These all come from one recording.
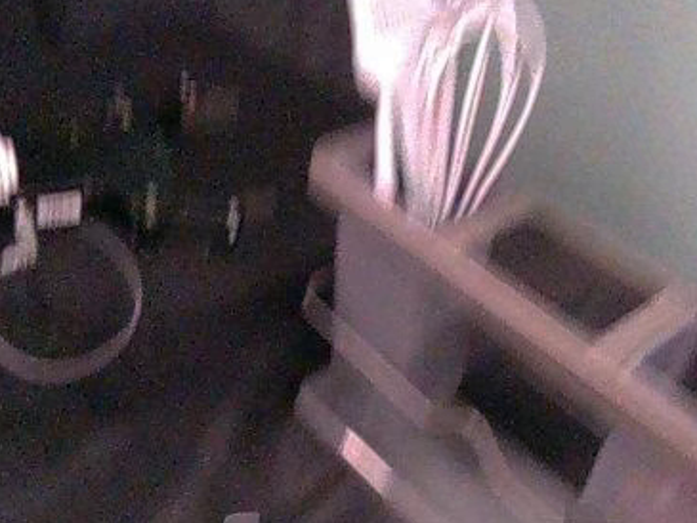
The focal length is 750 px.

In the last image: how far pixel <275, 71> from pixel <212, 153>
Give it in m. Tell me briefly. Roughly 0.168 meters.
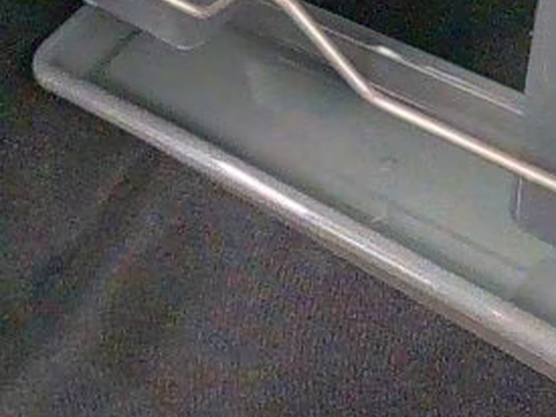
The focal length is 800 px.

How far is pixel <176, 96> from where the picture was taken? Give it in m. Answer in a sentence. I'd estimate 0.250 meters.
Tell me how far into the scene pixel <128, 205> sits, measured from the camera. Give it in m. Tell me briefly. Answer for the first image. About 0.378 meters from the camera.
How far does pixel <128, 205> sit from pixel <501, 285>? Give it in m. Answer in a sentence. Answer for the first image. It's about 0.203 meters.
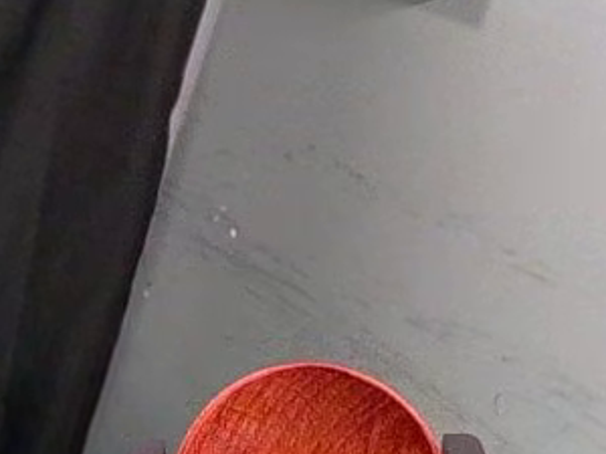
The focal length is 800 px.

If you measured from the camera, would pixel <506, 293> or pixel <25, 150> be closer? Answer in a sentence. The closer one is pixel <506, 293>.
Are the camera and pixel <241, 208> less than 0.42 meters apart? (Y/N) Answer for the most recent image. N
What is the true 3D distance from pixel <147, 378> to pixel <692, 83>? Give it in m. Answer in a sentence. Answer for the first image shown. My estimate is 0.627 meters.
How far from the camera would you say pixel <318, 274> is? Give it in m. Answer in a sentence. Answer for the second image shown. I'd say 0.219 meters.
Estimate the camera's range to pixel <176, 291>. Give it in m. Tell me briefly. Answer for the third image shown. Maybe 0.853 meters.
